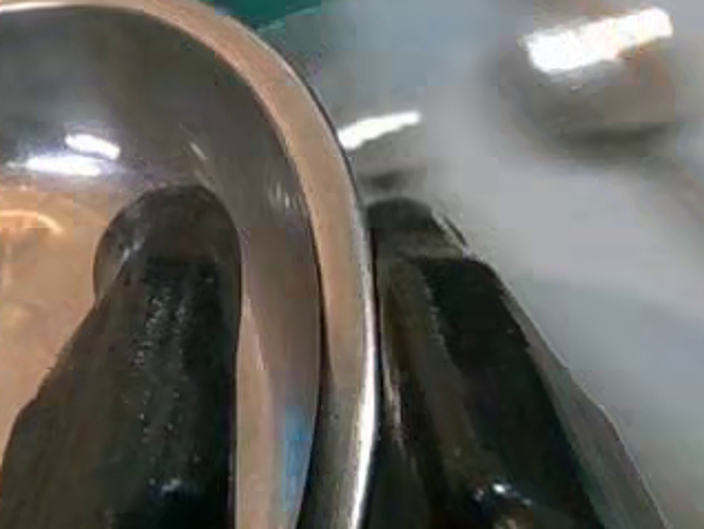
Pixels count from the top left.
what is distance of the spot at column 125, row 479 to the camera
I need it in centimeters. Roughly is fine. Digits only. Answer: 6
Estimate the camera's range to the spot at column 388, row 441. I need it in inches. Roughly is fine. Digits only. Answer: 3
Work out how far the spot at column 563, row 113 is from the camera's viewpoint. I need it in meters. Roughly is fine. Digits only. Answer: 0.23
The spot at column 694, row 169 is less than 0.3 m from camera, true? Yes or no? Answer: Yes.
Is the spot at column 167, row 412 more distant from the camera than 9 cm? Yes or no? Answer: No.
